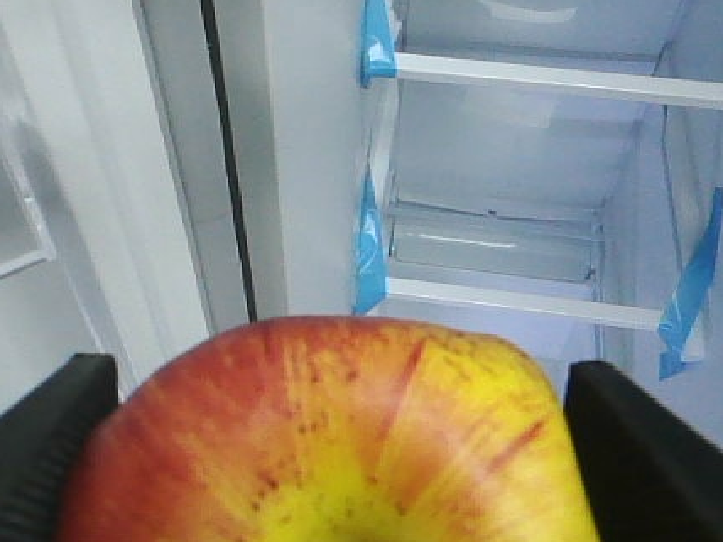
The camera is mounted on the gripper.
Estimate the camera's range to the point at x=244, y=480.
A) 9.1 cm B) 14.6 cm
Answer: A
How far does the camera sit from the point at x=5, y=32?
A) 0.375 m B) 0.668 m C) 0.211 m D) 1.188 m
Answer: C
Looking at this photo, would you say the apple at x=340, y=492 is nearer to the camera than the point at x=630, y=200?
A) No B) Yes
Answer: B
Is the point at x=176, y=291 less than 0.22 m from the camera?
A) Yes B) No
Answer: B
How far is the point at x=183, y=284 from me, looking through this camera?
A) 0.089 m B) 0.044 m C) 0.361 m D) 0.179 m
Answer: C
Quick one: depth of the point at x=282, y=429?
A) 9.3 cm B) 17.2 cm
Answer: A
